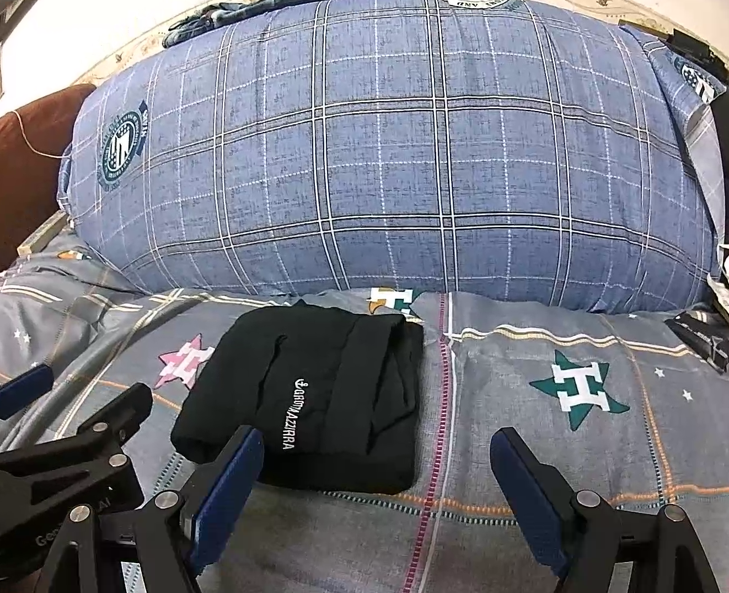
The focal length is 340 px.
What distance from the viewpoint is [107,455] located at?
9.1cm

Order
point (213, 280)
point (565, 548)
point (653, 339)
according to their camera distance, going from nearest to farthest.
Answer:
point (565, 548) < point (653, 339) < point (213, 280)

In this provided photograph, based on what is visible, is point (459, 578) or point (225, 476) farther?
point (459, 578)

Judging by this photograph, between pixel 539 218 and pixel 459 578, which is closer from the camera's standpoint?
pixel 459 578

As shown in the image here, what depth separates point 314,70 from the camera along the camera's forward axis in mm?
396

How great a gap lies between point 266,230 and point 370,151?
0.183 m

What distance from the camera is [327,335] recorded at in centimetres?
31.1

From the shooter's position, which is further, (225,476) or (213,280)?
(213,280)

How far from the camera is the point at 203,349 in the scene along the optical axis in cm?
39.4

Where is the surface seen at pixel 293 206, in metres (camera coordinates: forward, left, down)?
(0.454, 0.098, -0.125)

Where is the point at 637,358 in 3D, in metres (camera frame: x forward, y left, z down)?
(0.303, -0.325, 0.062)

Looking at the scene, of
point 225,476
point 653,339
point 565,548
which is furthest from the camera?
point 653,339

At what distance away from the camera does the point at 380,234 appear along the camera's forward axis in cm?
44.5

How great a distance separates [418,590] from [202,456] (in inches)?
7.82

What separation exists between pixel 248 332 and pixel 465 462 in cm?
23.5

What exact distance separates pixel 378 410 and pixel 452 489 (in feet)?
0.285

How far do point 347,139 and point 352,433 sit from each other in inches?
14.08

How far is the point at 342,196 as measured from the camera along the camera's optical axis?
1.440ft

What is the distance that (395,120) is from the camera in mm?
399

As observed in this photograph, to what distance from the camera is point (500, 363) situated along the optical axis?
32.4cm

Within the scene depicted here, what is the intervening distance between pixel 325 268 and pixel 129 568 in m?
0.444

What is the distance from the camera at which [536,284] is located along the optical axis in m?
0.430

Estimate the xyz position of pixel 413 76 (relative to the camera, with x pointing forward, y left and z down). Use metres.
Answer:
(0.378, -0.060, -0.294)
